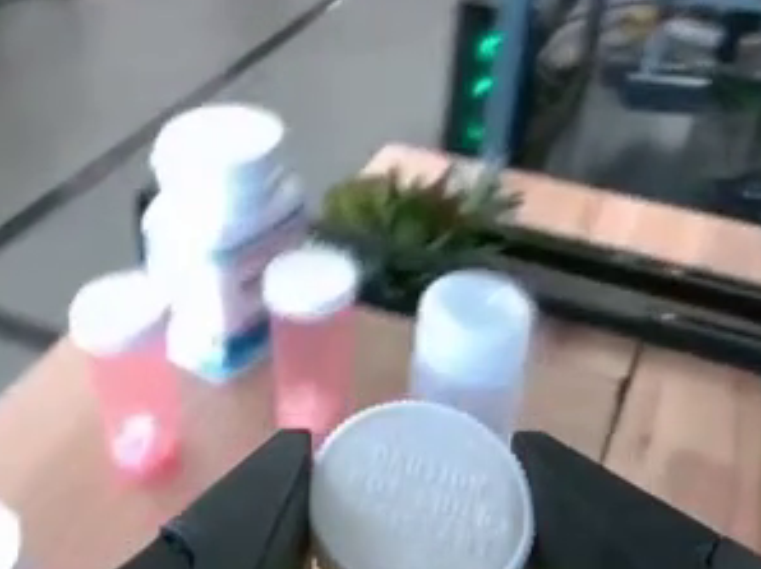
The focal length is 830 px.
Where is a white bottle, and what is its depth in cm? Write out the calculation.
Pixel: (223, 220)
Edges: (204, 109), (247, 368)
Size in the image = sqrt((247 - 204)^2 + (368 - 109)^2) = 263 px
Physical size ≈ 9.1 cm
Depth = focal length * physical size / size in the image = 830 * 9.1 / 263 = 28.7 cm
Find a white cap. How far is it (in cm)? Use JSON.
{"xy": [422, 498], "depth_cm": 9.7}
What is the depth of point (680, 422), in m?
0.49
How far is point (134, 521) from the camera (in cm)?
24.9
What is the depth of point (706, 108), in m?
2.33
